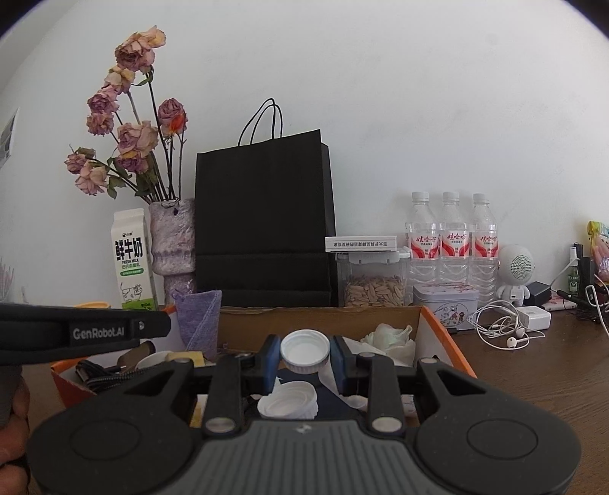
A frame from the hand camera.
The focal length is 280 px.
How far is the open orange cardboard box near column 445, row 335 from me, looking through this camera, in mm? 220
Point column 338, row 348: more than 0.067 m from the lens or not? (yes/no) Yes.
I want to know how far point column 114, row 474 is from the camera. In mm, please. 33
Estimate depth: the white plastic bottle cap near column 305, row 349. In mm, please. 127
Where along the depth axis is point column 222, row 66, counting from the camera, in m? 0.540
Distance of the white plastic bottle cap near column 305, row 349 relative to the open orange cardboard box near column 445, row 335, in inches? 6.1
